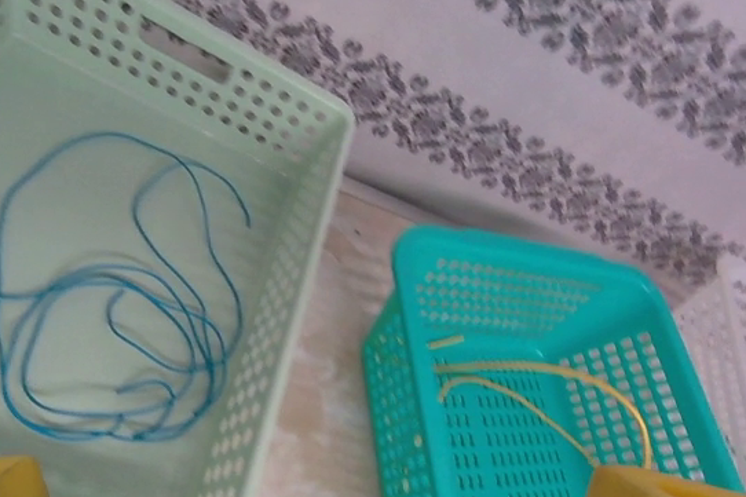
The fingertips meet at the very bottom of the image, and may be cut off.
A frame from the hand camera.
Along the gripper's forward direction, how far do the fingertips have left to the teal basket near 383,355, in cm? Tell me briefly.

Looks like 23.6 centimeters.

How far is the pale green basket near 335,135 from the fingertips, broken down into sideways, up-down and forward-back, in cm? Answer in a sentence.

The fingertips need to go 1.4 centimeters to the right, 0.0 centimeters up and 33.6 centimeters forward.

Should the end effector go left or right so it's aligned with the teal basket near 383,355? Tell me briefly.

Right, I think.

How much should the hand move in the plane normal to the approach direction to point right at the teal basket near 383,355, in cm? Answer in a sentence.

In the gripper frame, pointing the fingers straight at the teal basket near 383,355 calls for a shift of 4.5 centimeters to the right and 12.5 centimeters down.

